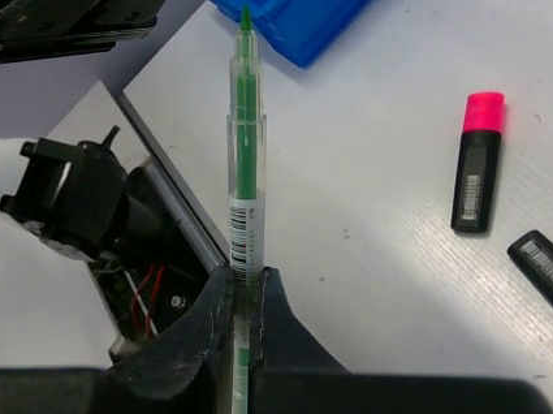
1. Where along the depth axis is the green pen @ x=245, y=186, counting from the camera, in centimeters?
12.9 cm
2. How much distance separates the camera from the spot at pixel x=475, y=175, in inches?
13.9 in
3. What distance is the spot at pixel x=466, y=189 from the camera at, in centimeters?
35.3 cm
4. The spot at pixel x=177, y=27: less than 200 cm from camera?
Yep
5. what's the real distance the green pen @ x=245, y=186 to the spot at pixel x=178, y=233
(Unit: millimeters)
362 mm
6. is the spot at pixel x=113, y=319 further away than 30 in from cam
Nope
